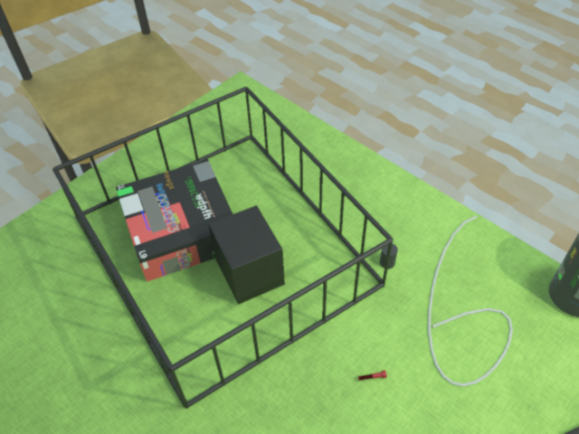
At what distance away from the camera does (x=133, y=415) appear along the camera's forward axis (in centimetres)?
68.0

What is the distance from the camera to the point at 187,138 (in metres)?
0.953

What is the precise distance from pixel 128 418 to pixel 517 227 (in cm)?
161.6

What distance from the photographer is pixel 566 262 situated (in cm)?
70.2

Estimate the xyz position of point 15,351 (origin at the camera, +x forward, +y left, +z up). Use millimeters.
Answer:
(734, 324, -159)

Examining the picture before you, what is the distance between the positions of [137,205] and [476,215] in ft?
1.514

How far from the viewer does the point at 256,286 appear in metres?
0.751

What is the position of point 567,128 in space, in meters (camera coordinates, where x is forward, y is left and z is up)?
(2.271, -1.063, 0.337)

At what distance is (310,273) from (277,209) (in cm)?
11.8

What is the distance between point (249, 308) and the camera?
0.760 m

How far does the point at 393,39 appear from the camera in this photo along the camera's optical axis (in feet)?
8.685

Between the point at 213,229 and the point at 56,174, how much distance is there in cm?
21.2

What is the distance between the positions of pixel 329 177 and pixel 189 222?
189mm

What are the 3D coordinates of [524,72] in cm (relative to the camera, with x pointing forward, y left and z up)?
(248.5, -97.8, 60.2)

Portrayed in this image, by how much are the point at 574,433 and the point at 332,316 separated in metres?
0.294

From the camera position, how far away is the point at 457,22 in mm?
2719

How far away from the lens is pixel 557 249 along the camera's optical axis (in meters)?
1.924

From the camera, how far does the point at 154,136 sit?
0.957m
